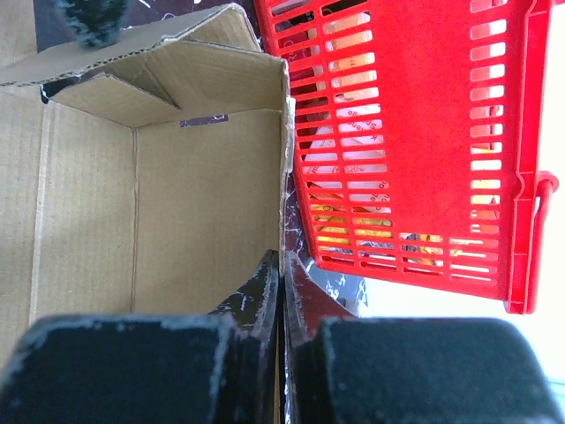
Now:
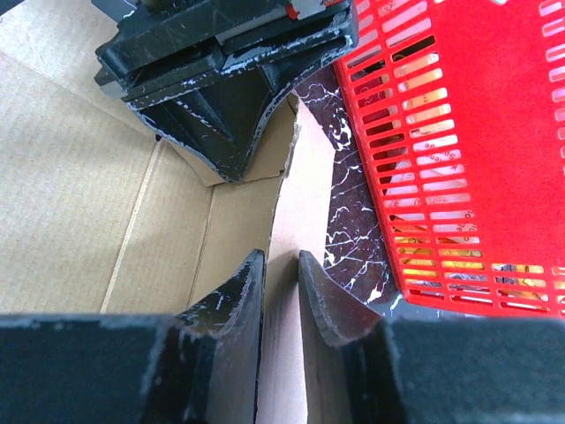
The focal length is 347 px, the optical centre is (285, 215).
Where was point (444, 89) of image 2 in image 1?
[372, 54]
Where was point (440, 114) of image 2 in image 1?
[366, 80]
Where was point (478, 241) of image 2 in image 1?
[389, 211]
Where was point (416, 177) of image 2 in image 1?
[336, 145]
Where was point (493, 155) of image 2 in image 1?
[411, 128]
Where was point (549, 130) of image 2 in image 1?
[463, 108]
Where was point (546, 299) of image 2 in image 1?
[441, 264]
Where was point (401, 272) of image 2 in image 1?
[314, 239]
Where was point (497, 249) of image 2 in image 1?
[406, 219]
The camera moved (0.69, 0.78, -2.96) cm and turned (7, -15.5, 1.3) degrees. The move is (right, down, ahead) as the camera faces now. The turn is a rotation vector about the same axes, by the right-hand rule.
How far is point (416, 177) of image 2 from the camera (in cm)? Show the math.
Match in image 1: (336, 145)
Lens distortion: small
Without the rotation = (336, 145) rotated by (-7, 15.5, -1.3) degrees = (435, 182)
Parallax in x = 435 - 416 = 19 px
Pixels from centre = 435 - 285 = 150 px
Depth = (focal length · move right - pixels from centre · move ahead) / parallax = (347 · 0.69 - 150 · (-2.96)) / 19 = (239.43 - (-444)) / 19 = 683.43 / 19 = 36.0 cm
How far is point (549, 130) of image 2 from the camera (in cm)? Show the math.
Match in image 1: (463, 108)
Lens distortion: small
Without the rotation = (463, 108) rotated by (-7, 15.5, -1.3) degrees = (592, 131)
Parallax in x = 592 - 549 = 43 px
Pixels from centre = 592 - 285 = 307 px
Depth = (focal length · move right - pixels from centre · move ahead) / parallax = (347 · 0.69 - 307 · (-2.96)) / 43 = (239.43 - (-908.72)) / 43 = 1148.15 / 43 = 26.7 cm
